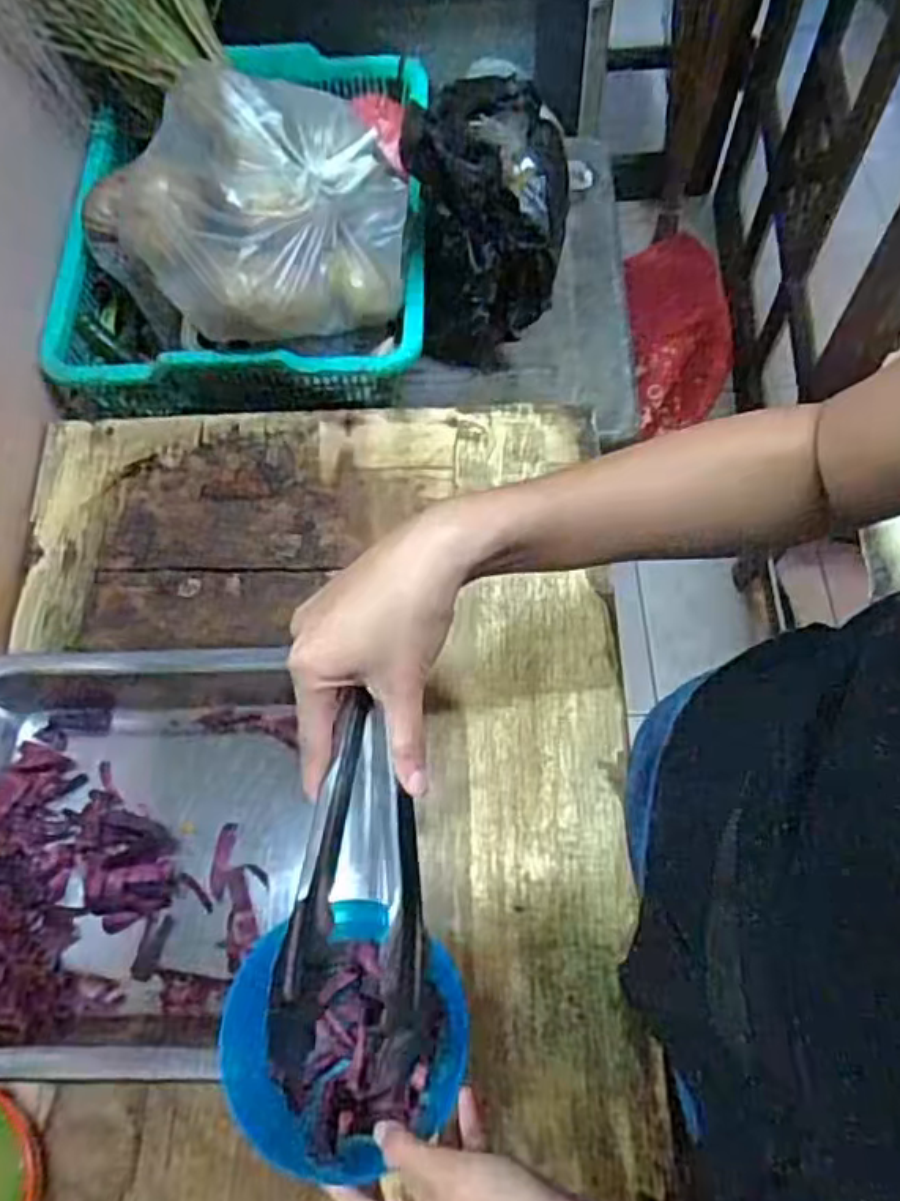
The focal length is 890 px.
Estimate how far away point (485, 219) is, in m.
0.67
